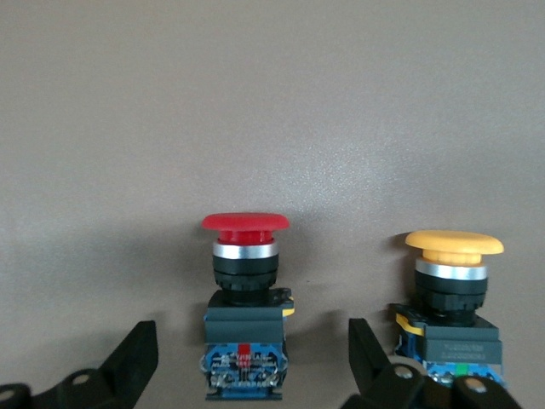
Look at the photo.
Input: Check which of the red button near (245, 302) and point (463, 172) is farther from the camera.
Output: point (463, 172)
Input: Of point (419, 365) and point (366, 232), which has the smaller depth?
Output: point (419, 365)
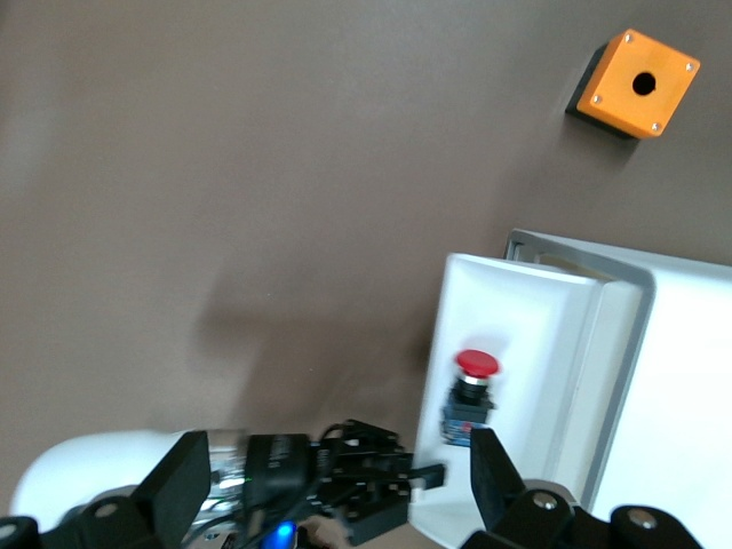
Input: Check which of the drawer near (515, 332) and point (594, 435) is farther from the camera.
Output: the drawer near (515, 332)
Input: Of point (550, 225) and point (571, 451), which has the smaller depth?
Output: point (571, 451)
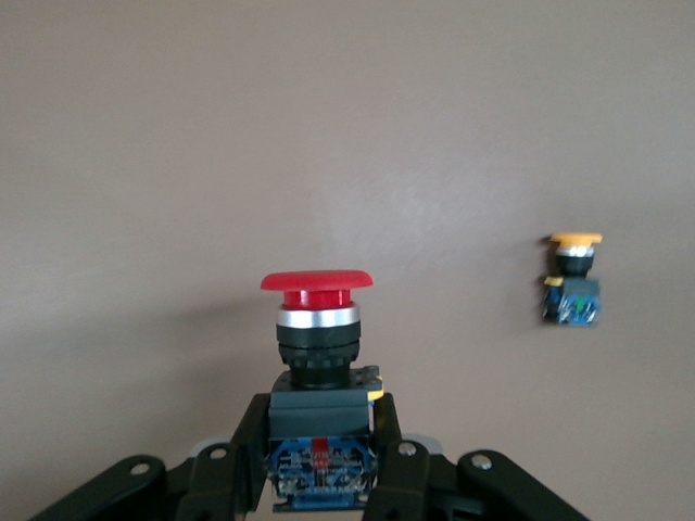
Input: Check which of point (446, 345) and the button near (316, 359) is farther from the camera.
Output: point (446, 345)
Input: Of point (353, 165) and point (509, 483), which has the smaller depth?
Output: point (509, 483)
